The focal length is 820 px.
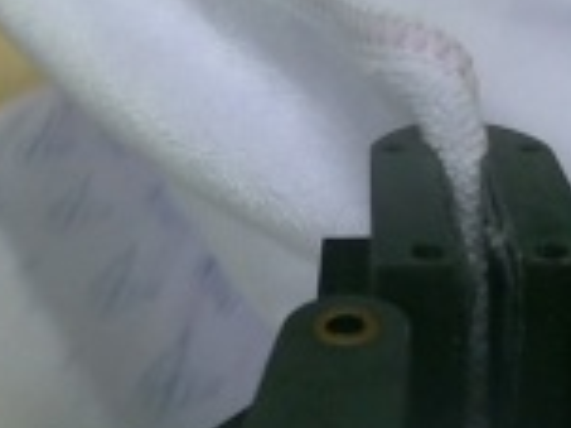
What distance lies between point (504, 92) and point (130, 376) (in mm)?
194

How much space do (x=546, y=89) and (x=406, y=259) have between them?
29.7 centimetres

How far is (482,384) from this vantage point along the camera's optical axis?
87 mm

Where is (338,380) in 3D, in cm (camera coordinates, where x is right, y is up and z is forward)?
(0.4, -1.3, 6.4)

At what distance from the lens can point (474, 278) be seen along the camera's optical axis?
0.088 m

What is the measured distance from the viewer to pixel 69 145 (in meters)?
0.404

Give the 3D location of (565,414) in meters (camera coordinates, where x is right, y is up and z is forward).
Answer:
(0.027, -0.019, 0.078)

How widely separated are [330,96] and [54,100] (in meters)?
0.313

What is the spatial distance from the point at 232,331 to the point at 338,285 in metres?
0.237

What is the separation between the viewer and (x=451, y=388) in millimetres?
81

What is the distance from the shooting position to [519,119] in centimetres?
34.4

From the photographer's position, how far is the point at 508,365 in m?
0.080

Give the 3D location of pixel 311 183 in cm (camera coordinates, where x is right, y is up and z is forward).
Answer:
(0.5, 0.5, 13.8)

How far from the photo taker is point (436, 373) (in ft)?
0.264

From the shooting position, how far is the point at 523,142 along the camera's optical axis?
0.107 m

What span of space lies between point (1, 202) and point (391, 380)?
1.170ft

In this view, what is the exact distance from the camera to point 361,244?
0.089 meters
